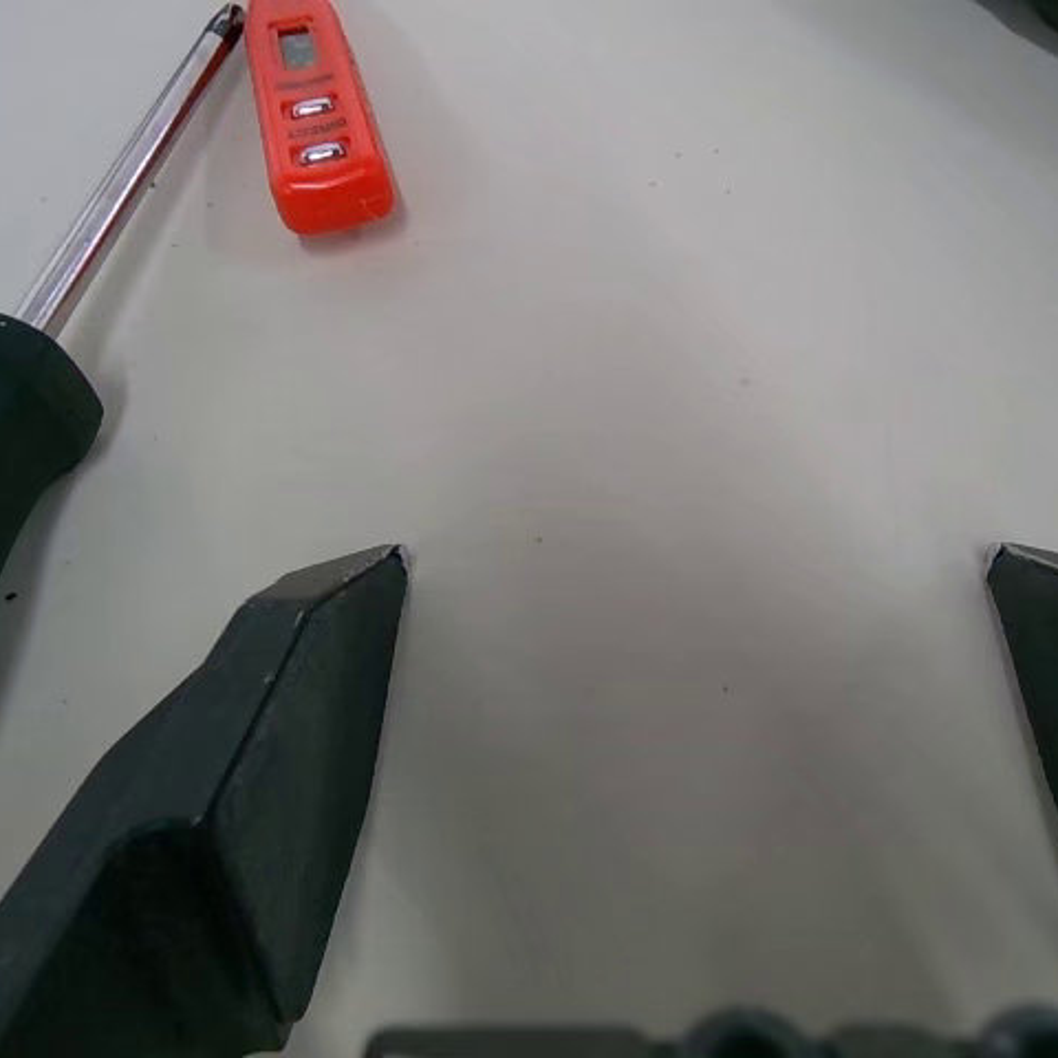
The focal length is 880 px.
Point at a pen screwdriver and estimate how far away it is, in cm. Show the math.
Pixel: (316, 122)
Endpoints: (260, 129), (365, 94)
Apparent span = sqrt((365 - 260)^2 + (129 - 94)^2) = 111 px
Physical span ≈ 1.8 cm
Distance from the camera = focal length * physical span / apparent span = 880 * 1.8 / 111 = 14.3 cm
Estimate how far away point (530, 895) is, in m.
0.084
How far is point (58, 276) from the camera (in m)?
0.124
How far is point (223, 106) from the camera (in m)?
0.153
